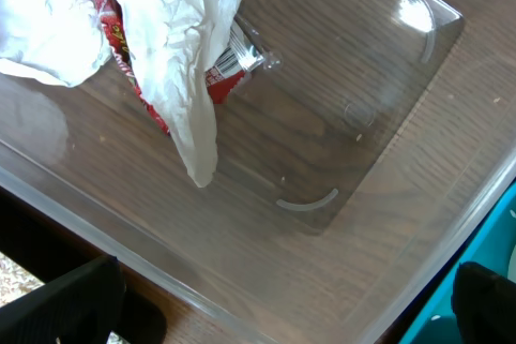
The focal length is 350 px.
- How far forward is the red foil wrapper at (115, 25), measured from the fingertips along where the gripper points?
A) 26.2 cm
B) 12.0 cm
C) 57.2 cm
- B) 12.0 cm
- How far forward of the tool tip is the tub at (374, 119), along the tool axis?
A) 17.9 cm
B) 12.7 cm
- B) 12.7 cm
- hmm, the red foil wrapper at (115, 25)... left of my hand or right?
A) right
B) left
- B) left
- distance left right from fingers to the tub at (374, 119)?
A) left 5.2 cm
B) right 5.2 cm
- B) right 5.2 cm
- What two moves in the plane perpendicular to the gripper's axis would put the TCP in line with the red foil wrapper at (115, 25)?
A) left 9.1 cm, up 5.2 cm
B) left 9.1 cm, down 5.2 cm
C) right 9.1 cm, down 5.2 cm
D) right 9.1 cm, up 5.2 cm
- A) left 9.1 cm, up 5.2 cm
